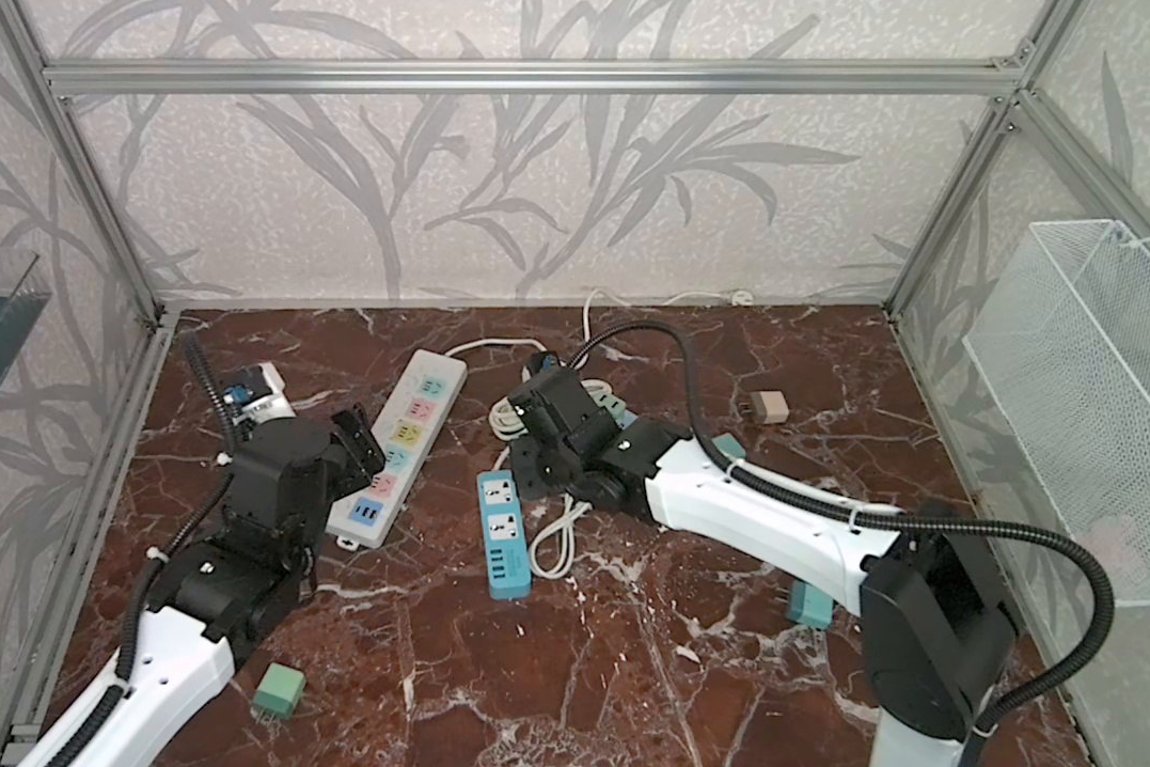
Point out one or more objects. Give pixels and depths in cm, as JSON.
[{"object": "pink adapter", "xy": [771, 408], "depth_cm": 109.1}]
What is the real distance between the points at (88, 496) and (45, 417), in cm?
13.7
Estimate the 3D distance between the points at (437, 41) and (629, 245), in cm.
43.1
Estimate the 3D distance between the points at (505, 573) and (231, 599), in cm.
44.4
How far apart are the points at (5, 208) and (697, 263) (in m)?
0.956
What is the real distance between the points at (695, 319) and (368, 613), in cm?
67.3
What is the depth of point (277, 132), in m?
1.054
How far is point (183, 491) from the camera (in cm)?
103.8
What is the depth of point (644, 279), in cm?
126.2
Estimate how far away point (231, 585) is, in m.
0.546
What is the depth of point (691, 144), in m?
1.079
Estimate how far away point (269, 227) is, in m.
1.177
